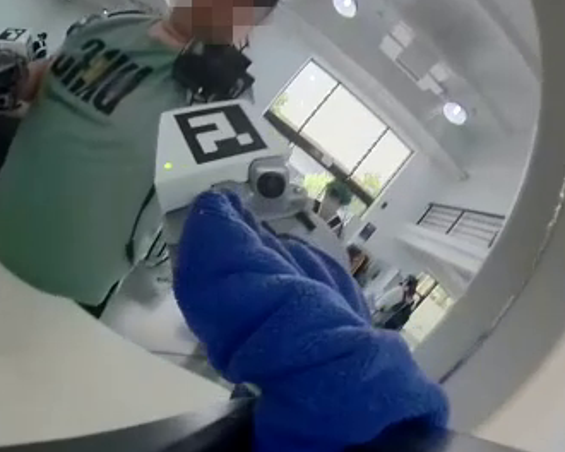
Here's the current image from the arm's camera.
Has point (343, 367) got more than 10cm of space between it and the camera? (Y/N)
N

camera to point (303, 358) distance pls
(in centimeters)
7.3cm

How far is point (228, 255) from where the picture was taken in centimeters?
9.1cm

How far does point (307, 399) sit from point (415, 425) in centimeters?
3.9cm

